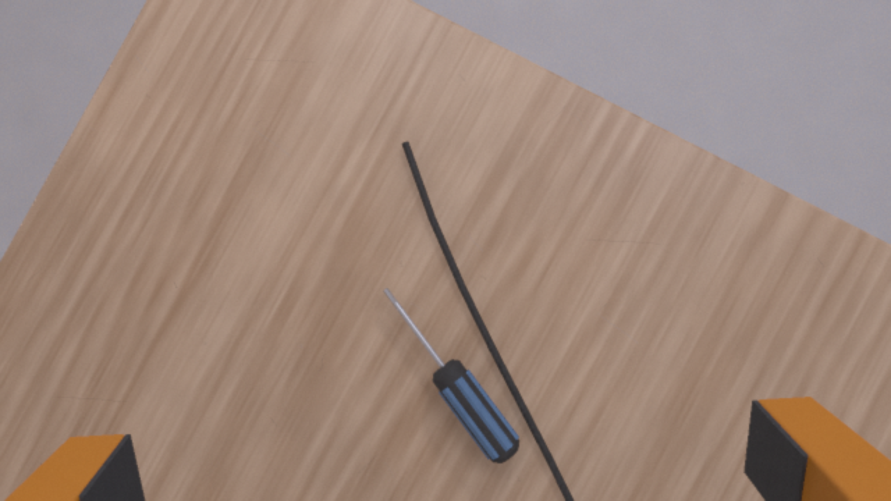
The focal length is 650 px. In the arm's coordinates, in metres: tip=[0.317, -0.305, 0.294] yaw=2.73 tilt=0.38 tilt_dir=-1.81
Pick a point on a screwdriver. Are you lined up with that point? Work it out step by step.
Screwdriver: pixel (469, 401)
Spot straight below the gripper: (469, 338)
Error right in the image ~ -0.001 m
Error up in the image ~ -0.032 m
Image right, in the arm's axes = (cos(yaw), sin(yaw)) = (cos(2.73), sin(2.73)) = (-0.916, 0.400)
Image up, in the arm's axes = (-sin(yaw), cos(yaw)) = (-0.400, -0.916)
Move = error right * image right + error up * image up = -0.001 * (-0.916, 0.400) + (-0.032) * (-0.400, -0.916) = (0.014, 0.029) m
New position = tip + move = (0.317, -0.305) + (0.014, 0.029) = (0.331, -0.276) m
Distance to move = sqrt(0.014**2 + 0.029**2) = 0.032 m
Lined up (within 0.02 m)? 0.032 >= 0.02, so no
